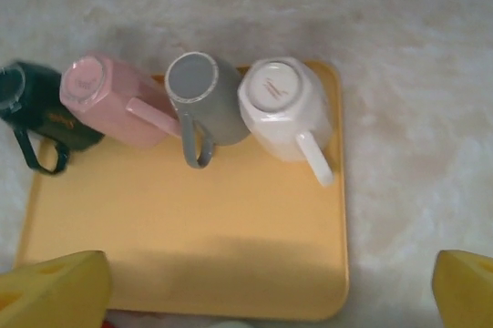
1. With respect to the gripper, is the pink mug at pixel [115, 97] located on the left or on the right?
left
2. I need the approach-axis distance from the fingertips to the smooth yellow tray at pixel [240, 236]. Measure in cm. Digits only.
22.4
3. What's the horizontal offset of the white mug at pixel [284, 110] from the tool tip in this view (cm)? Digits only. Count left as positive.
-1.2
4. What is the remaining forward travel for the fingers to reach the white mug at pixel [284, 110] (cm)? Digits only.
19.9
5. Tell me the distance from the viewpoint to the pink mug at pixel [115, 97]. Measure in cm. Digits only.
34.1
